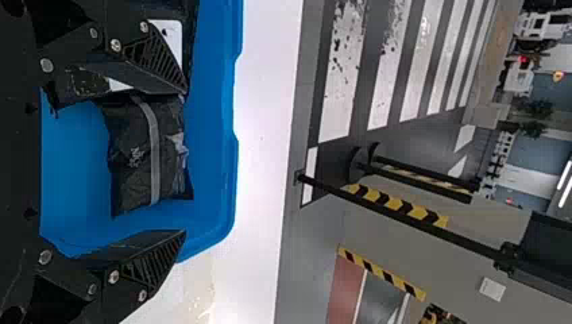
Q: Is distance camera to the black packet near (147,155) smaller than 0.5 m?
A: yep
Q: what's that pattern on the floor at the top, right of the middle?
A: it's a set of white stripes painted on the floor, like a crosswalk.
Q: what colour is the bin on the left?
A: the bin is blue.
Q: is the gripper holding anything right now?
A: it doesn't look like it, the jaws are open with a dark packet lying between them.
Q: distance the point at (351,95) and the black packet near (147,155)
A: 2.02 m
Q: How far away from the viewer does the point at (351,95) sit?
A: 2.14 m
